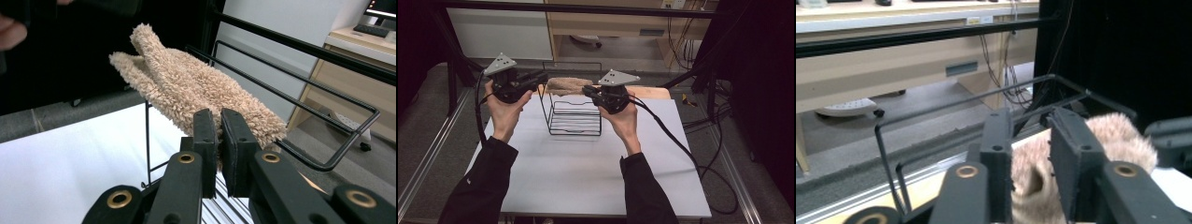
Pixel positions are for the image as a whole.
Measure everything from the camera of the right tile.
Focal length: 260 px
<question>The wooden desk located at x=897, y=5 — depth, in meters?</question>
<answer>approximately 1.305 m</answer>
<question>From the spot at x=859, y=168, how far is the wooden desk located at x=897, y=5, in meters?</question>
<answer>approximately 0.846 m</answer>
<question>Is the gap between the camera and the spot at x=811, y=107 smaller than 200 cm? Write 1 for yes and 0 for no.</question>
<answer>1</answer>
